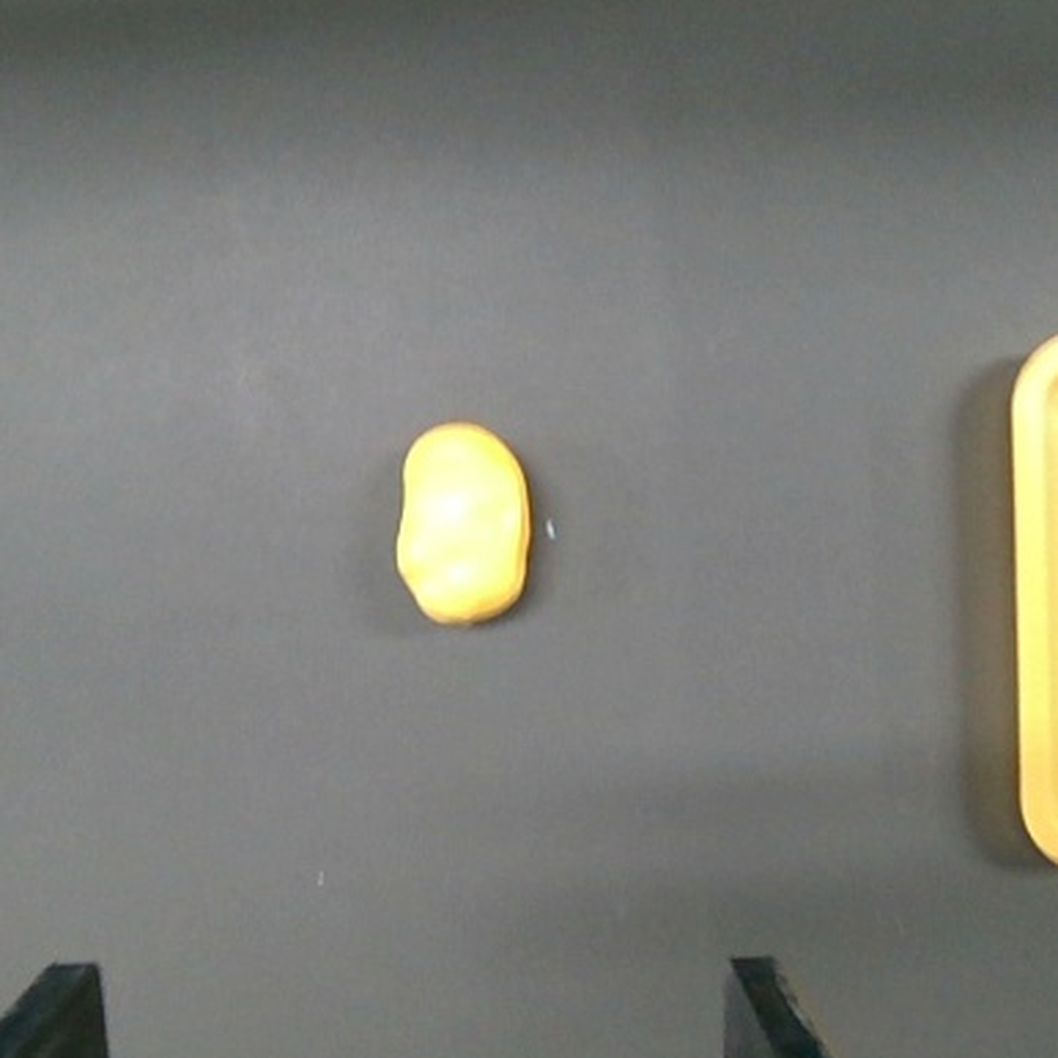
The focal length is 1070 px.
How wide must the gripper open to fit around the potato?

2.5 inches.

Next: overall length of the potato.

3.8 inches.

